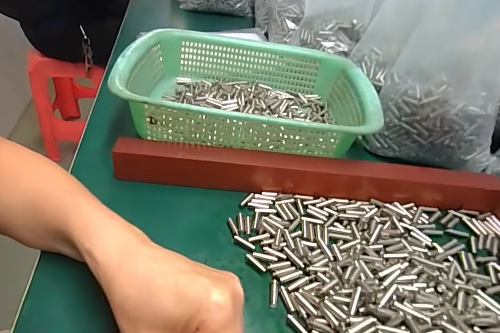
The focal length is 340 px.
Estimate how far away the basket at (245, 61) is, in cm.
43.6
